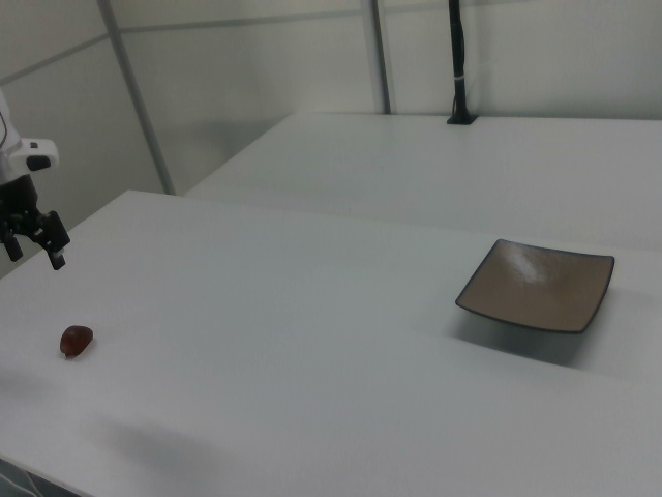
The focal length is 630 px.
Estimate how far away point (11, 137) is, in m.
0.923
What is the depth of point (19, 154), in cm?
92.7
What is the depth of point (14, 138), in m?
0.930
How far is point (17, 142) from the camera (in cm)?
93.2
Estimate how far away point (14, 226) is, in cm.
100.6
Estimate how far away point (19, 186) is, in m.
0.954
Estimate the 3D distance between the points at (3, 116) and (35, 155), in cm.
6.9
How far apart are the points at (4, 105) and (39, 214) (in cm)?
17.5
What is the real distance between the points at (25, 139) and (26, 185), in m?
0.073
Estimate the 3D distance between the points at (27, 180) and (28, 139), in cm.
6.5
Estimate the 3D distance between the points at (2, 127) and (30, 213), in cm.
15.8
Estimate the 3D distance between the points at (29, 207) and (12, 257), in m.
0.134
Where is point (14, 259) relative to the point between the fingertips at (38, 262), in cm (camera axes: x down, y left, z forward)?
-0.5, 4.4, 0.7
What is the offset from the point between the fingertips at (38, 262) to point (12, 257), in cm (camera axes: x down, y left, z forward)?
-0.9, 4.5, 0.2
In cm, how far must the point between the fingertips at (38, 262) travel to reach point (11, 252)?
4.8
